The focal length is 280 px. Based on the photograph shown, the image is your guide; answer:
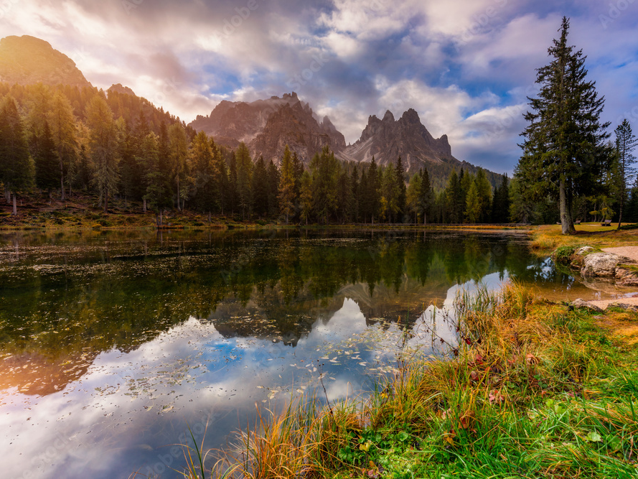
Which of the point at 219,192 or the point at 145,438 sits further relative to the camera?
the point at 219,192

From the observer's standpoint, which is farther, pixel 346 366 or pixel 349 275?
pixel 349 275

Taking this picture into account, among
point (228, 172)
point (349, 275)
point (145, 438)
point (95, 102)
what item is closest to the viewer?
point (145, 438)

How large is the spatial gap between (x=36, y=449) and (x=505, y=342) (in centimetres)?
778

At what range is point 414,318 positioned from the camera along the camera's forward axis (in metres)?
8.75

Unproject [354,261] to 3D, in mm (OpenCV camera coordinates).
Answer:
(2564, 1525, 19628)

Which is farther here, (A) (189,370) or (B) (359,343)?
(B) (359,343)

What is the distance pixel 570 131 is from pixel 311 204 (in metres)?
51.7

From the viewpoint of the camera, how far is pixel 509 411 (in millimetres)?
3236

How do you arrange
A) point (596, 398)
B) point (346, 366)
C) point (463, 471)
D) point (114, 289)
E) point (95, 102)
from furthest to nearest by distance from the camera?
point (95, 102) → point (114, 289) → point (346, 366) → point (596, 398) → point (463, 471)

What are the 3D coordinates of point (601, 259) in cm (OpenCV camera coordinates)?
(1464, 104, 1396)

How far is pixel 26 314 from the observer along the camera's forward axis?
8609 mm

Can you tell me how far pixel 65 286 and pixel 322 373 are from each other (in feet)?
39.2

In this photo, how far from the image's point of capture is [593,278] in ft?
43.9

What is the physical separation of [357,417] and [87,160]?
3030 inches

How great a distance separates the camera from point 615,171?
3682cm

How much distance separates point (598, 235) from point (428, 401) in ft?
106

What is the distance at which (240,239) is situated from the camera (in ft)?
116

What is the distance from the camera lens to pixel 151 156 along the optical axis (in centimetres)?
5445

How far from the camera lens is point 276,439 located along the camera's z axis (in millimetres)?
3323

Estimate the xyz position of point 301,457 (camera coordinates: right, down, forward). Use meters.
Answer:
(-0.18, 2.34, 3.01)

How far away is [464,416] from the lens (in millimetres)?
3118

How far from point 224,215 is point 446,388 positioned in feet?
223
